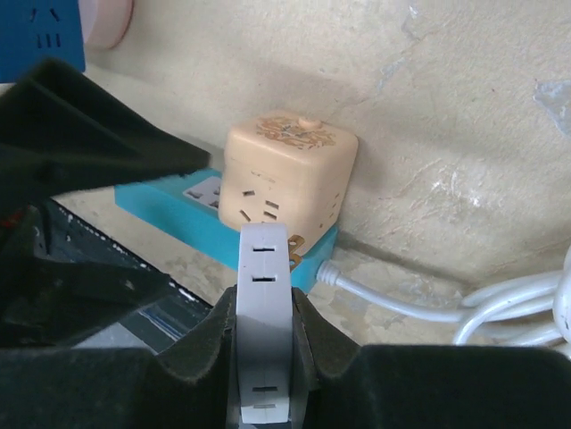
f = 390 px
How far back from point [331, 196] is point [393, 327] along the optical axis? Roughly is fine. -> 55 mm
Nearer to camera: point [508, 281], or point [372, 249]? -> Point [508, 281]
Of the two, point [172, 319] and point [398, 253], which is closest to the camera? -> Point [398, 253]
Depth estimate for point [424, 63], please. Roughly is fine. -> 188 mm
